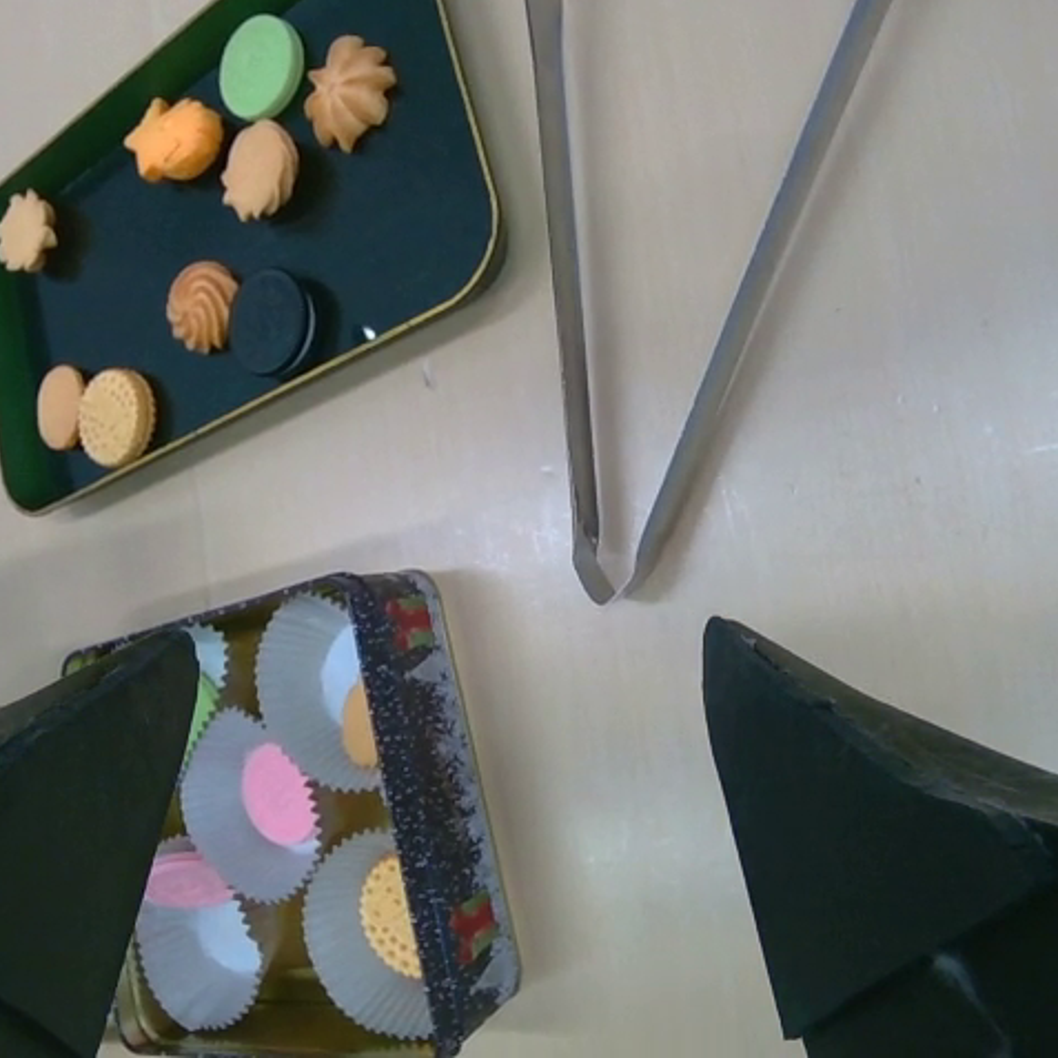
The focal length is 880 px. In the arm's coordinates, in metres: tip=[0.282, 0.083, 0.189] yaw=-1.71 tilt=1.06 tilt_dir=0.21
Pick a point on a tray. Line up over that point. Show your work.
Tray: at (391, 227)
Going straight down, the gripper lands at: (718, 624)
Error right in the image ~ -0.122 m
Error up in the image ~ 0.159 m
Image right, in the arm's axes = (cos(yaw), sin(yaw)) = (cos(-1.71), sin(-1.71)) = (-0.139, -0.990)
Image up, in the arm's axes = (-sin(yaw), cos(yaw)) = (0.990, -0.139)
Move = error right * image right + error up * image up = -0.122 * (-0.139, -0.990) + 0.159 * (0.990, -0.139) = (0.174, 0.099) m
Goal = tip + move = (0.282, 0.083) + (0.174, 0.099) = (0.456, 0.182) m
Length of the move = sqrt(0.174**2 + 0.099**2) = 0.200 m
Lined up already (within 0.02 m)? 0.200 >= 0.02, so no
